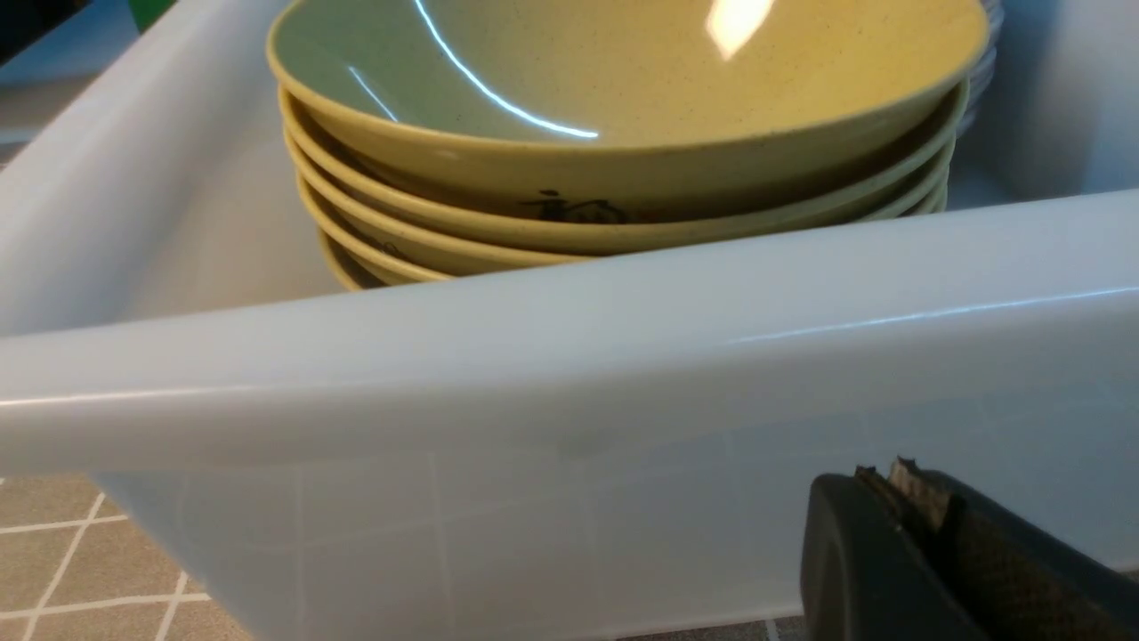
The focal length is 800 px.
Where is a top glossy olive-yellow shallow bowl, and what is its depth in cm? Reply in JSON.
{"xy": [658, 109], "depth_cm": 33.5}
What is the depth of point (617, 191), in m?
0.19
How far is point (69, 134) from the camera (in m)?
0.22
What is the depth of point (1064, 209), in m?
0.14
